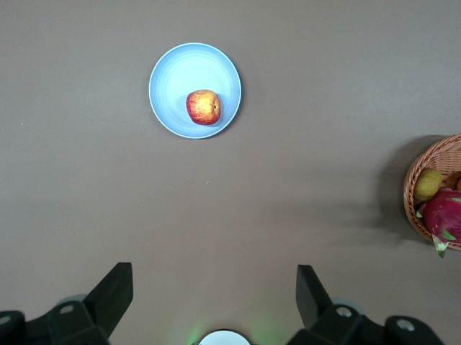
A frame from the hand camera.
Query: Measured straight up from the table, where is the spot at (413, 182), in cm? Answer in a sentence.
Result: Relative to the table, the height of the spot at (413, 182) is 6.5cm.
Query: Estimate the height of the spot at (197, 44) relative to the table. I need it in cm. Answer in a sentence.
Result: Measured up from the table, the spot at (197, 44) is at 2.2cm.
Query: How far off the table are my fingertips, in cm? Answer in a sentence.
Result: The tool tip's height over the table is 48.7cm.
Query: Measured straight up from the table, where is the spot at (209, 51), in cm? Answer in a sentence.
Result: The spot at (209, 51) is 1.7cm above the table.
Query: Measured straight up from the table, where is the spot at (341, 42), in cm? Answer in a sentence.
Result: Relative to the table, the height of the spot at (341, 42) is 0.0cm.
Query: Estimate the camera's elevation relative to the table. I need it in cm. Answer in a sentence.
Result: The camera is 63.8cm above the table.
